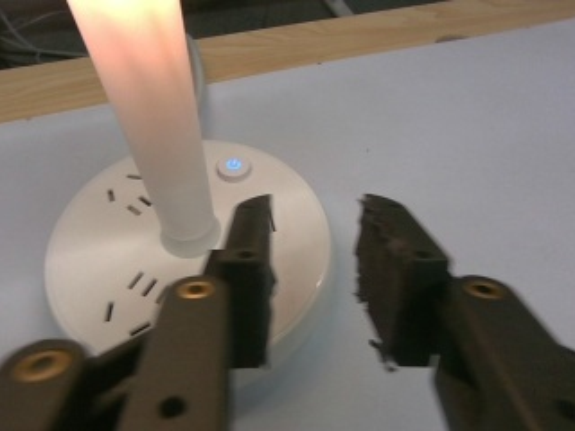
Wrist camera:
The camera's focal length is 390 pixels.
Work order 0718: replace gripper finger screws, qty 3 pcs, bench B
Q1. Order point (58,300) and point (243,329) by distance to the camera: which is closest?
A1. point (243,329)

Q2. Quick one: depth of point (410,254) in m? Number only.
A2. 0.08

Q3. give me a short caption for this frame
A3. Gripper over a round white power strip

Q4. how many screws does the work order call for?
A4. The work order calls for 3 pcs.

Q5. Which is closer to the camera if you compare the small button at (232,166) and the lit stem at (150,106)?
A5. lit stem

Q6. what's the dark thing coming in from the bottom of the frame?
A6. A two-fingered robot gripper

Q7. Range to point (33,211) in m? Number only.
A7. 0.20

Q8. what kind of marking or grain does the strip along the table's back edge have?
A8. Light wood grain

